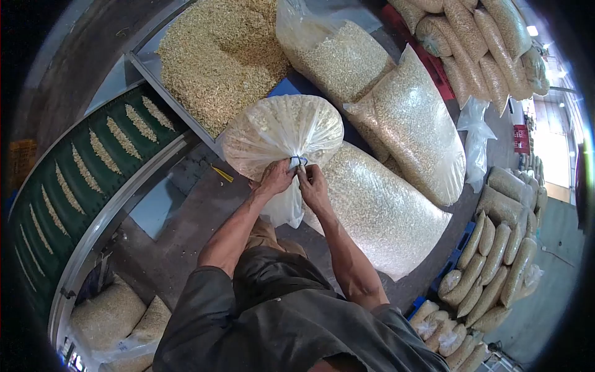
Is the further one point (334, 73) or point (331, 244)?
point (334, 73)

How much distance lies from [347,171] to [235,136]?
47.7 centimetres

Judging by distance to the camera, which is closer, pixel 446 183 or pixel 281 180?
pixel 281 180

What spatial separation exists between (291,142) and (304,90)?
4.129ft

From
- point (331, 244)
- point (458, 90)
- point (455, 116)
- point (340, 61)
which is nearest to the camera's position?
point (331, 244)

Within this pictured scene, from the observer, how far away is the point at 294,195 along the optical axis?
584mm

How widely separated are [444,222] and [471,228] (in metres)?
1.824

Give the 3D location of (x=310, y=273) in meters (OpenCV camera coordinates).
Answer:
(0.031, 0.233, 0.476)

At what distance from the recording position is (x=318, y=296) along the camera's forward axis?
0.300 metres

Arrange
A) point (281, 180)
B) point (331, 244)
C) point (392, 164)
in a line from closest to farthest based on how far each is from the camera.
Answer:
point (331, 244), point (281, 180), point (392, 164)

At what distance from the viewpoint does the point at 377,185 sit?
819mm

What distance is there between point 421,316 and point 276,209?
2.522 metres

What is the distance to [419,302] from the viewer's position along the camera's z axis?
1861mm

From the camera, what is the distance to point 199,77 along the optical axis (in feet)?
3.218

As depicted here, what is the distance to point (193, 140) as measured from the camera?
1.889 metres

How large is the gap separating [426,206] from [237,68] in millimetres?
1477

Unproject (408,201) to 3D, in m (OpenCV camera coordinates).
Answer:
(0.535, 0.071, 0.822)

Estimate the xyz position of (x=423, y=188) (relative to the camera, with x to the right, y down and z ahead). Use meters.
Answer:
(0.732, 0.010, 0.958)

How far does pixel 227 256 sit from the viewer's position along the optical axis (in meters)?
0.364

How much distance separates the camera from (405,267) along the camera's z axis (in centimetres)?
93.9

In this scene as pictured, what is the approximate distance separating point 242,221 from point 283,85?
0.880 metres

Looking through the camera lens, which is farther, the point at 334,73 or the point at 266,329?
the point at 334,73

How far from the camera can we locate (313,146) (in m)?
0.603
